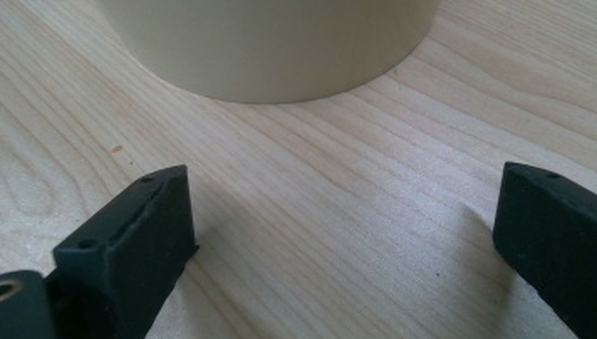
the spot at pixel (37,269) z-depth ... 10 centimetres
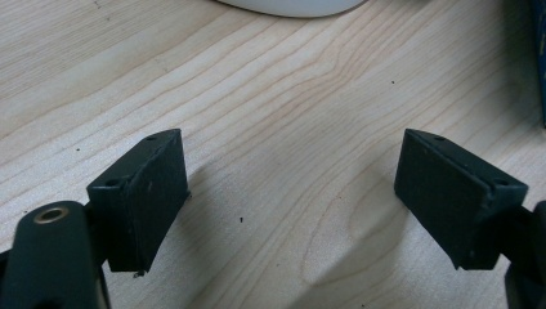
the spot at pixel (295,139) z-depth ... 11 centimetres
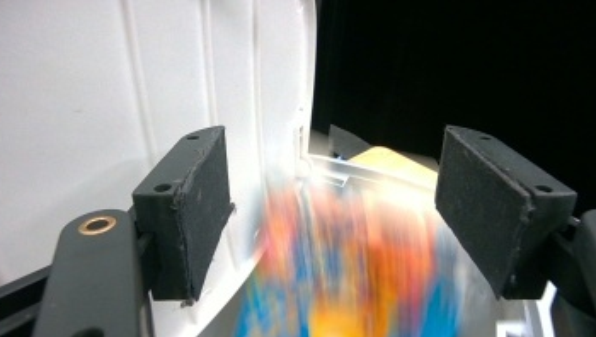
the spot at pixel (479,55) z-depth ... 116 centimetres
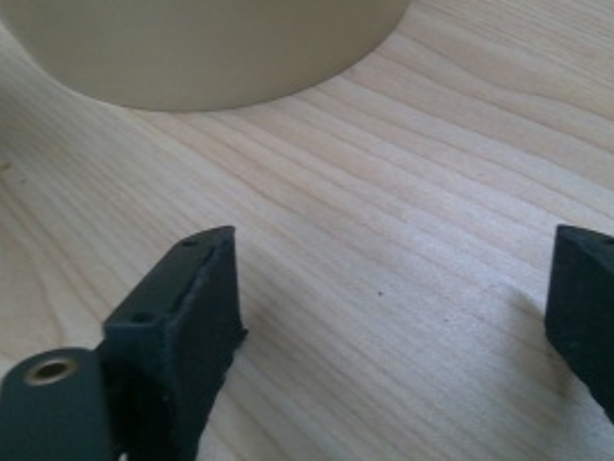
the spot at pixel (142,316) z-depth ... 6 centimetres
